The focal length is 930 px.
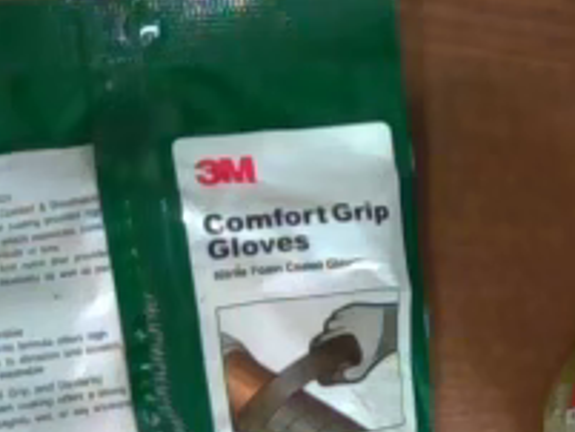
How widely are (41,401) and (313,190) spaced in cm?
8.9

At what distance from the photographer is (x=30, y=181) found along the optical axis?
0.849ft

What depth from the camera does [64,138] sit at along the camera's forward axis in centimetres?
26.1

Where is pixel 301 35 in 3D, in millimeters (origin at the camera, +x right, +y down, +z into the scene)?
(5, -50, 268)

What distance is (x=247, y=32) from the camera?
267 mm

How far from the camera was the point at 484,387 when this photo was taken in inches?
10.60

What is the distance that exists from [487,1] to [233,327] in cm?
12.9

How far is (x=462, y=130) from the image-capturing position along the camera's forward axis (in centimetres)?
28.2

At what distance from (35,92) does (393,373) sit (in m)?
0.12

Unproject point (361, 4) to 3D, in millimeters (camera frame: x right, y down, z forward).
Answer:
(22, -59, 269)

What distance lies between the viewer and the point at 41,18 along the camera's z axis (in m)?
0.27

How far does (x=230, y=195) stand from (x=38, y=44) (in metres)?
0.06

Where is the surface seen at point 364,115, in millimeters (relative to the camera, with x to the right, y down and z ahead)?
(23, -28, 267)

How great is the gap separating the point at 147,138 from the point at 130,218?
22mm

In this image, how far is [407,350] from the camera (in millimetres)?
257

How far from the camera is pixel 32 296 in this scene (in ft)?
0.83

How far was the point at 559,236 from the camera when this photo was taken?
278mm

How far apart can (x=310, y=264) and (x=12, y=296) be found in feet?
0.25
